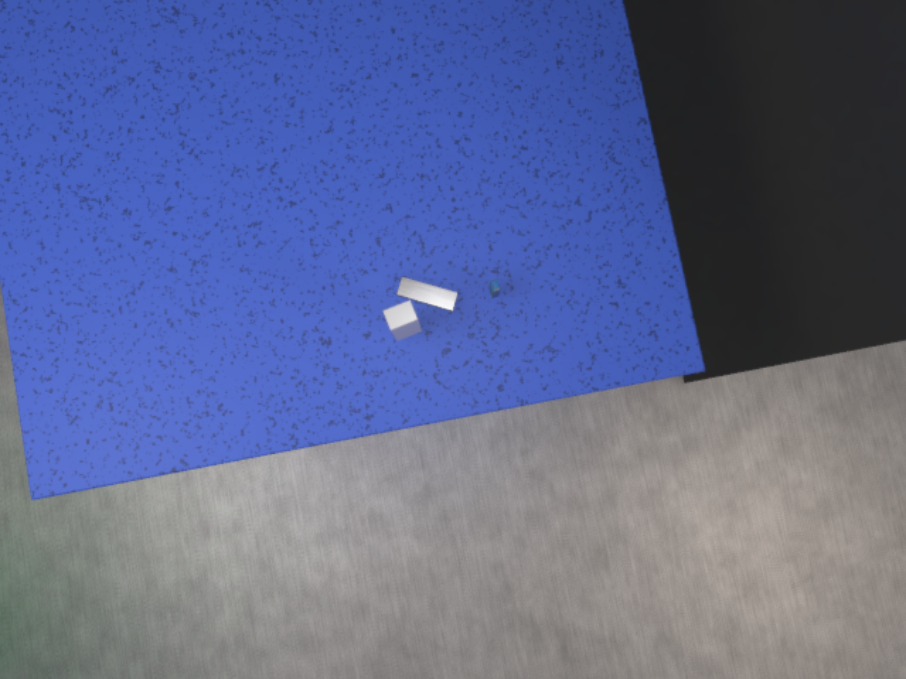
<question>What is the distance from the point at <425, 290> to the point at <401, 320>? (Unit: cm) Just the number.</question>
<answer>12</answer>
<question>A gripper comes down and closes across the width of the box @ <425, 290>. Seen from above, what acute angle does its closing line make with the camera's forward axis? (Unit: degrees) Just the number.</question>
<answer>16</answer>
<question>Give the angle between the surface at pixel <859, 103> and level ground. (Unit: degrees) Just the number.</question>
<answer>90</answer>
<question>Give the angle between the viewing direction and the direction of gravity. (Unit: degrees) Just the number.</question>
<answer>6</answer>
